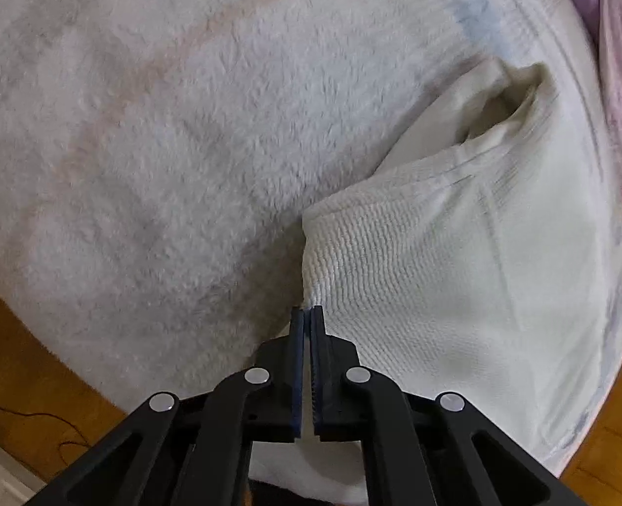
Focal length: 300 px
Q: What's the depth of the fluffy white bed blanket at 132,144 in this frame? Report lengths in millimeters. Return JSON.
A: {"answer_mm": 116}
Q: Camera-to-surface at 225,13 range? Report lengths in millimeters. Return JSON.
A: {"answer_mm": 117}
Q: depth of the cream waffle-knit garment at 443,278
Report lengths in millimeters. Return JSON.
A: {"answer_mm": 150}
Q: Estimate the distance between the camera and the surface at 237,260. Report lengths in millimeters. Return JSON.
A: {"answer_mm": 141}
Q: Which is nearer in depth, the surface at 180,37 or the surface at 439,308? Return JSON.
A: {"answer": "surface at 180,37"}
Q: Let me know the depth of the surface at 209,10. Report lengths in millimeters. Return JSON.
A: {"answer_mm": 114}
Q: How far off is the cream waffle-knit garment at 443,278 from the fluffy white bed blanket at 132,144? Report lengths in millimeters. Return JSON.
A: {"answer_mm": 170}
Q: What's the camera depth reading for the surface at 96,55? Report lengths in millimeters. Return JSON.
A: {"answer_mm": 99}
